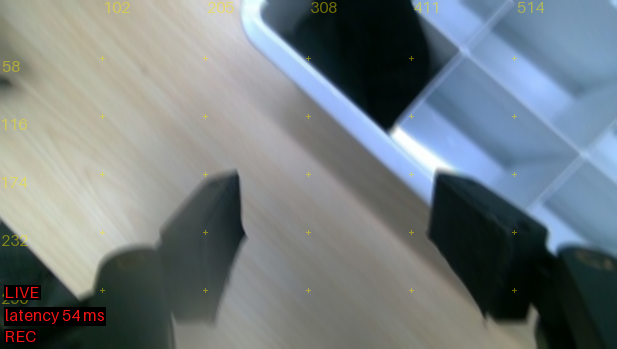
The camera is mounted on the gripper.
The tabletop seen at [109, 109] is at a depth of 8.7 in.
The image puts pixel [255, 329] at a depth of 8.4 in.
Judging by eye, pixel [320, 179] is 8.2 in from the camera.
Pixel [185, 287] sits 2.7 in from the camera.
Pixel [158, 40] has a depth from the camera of 8.6 in.
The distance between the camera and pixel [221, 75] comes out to 8.4 in.
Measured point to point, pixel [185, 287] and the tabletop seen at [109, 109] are 8.0 in apart.
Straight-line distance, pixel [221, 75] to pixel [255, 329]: 6.8 in.
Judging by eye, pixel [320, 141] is 8.2 in from the camera.
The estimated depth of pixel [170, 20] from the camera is 8.5 in.
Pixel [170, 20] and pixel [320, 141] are 5.2 in apart.
